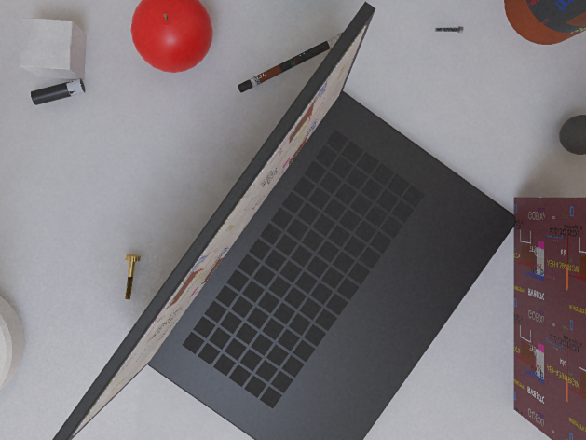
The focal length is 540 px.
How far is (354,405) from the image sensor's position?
0.552 m

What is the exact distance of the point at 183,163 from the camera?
53.9 centimetres

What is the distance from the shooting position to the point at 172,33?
465 mm

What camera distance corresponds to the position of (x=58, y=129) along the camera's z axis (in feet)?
1.727

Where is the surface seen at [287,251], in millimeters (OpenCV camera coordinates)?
(-6, 31, 538)

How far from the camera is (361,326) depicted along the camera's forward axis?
0.549 m

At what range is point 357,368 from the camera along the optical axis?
551mm

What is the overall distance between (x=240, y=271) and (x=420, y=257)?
181 mm

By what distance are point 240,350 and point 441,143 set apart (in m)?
0.293

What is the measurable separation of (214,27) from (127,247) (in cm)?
24.0

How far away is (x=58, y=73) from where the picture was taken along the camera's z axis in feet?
1.641

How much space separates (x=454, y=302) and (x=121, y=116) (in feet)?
1.263

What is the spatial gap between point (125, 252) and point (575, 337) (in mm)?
417

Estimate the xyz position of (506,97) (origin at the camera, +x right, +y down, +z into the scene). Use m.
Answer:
(0.220, -0.127, 0.563)

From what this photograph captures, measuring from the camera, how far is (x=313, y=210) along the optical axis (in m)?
0.539

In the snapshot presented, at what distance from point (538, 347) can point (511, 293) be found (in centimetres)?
6.5

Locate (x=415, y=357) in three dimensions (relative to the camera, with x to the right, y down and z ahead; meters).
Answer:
(0.123, 0.138, 0.555)

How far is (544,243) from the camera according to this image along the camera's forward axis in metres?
0.512
